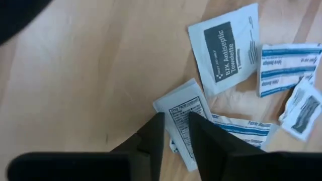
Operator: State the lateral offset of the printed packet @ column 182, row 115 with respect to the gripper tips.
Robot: Right: 0.4 cm
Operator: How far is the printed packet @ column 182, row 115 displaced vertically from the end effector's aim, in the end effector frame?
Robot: Up: 0.3 cm
